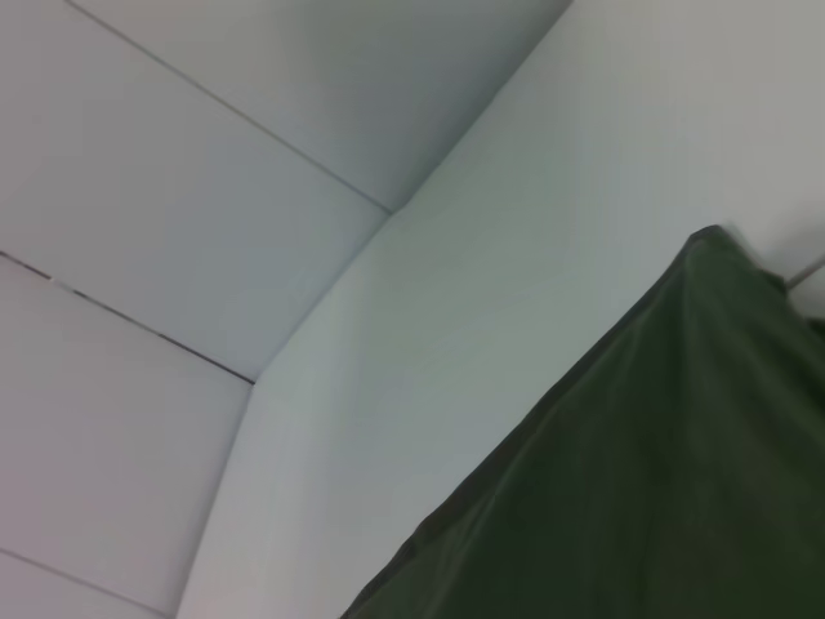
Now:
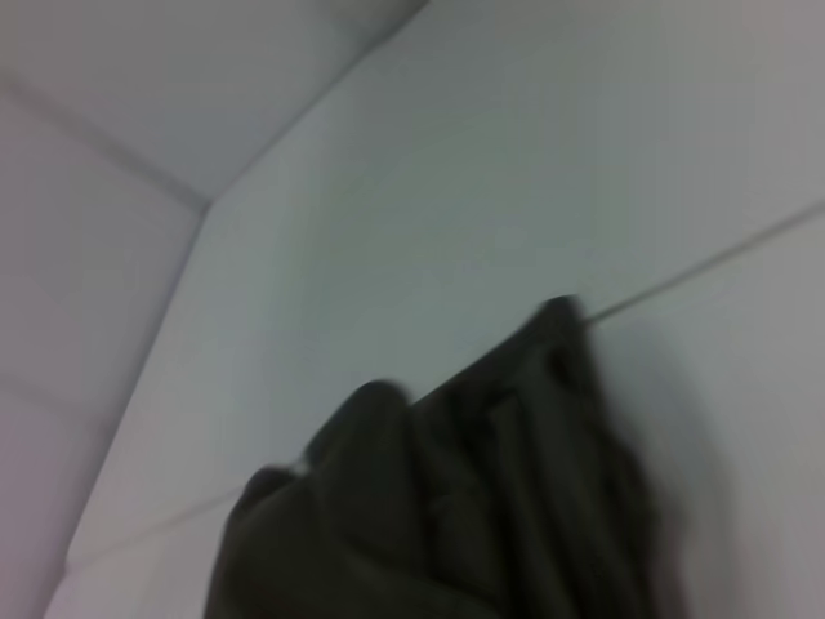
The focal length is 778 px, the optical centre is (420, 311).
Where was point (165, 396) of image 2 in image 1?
[224, 568]
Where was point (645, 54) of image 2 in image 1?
[613, 186]
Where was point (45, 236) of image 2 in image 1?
[106, 427]
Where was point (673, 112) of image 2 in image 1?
[641, 231]
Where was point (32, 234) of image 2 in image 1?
[95, 426]
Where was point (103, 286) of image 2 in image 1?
[162, 468]
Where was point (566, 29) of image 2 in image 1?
[547, 175]
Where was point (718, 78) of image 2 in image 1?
[675, 196]
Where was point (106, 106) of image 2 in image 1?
[157, 301]
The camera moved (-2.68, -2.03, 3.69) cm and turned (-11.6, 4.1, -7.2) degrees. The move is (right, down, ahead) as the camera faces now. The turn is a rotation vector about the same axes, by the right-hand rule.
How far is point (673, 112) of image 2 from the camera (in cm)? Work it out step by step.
In image 1: (641, 231)
Lens distortion: small
Corrected for the turn = (641, 231) rotated by (11.6, -4.1, 7.2) degrees = (608, 96)
Parallax in x = 608 - 673 = -65 px
Pixels from centre = 608 - 420 = 188 px
Depth = (focal length * move right - pixels from centre * move ahead) / parallax = (778 * (-2.68) - 188 * 3.69) / (-65) = (-2085.04 - 693.72) / (-65) = -2778.76 / (-65) = 42.8 cm
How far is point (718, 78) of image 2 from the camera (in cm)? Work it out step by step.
In image 1: (675, 196)
Lens distortion: small
Corrected for the turn = (675, 196) rotated by (11.6, -4.1, 7.2) degrees = (648, 64)
Parallax in x = 648 - 718 = -70 px
Pixels from centre = 648 - 420 = 228 px
Depth = (focal length * move right - pixels from centre * move ahead) / parallax = (778 * (-2.68) - 228 * 3.69) / (-70) = (-2085.04 - 841.32) / (-70) = -2926.36 / (-70) = 41.8 cm
